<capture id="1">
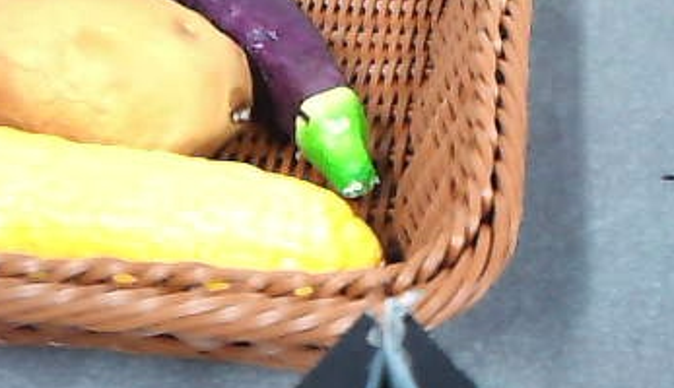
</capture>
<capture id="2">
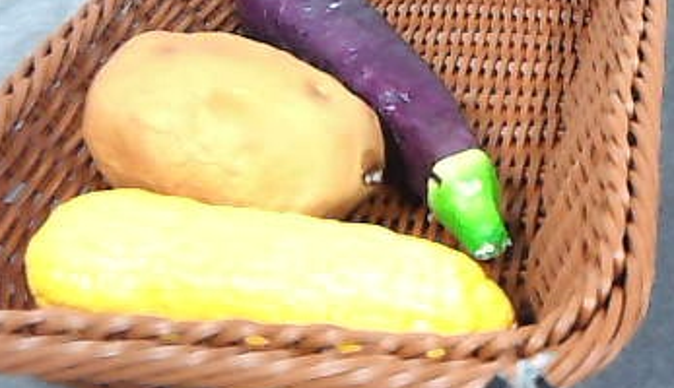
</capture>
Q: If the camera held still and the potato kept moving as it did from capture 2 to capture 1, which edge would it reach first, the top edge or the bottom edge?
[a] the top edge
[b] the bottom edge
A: a
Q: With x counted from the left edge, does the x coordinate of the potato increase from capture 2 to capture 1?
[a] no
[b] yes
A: a
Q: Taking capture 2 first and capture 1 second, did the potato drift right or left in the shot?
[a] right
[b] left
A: b
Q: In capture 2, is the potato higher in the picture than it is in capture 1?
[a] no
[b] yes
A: a
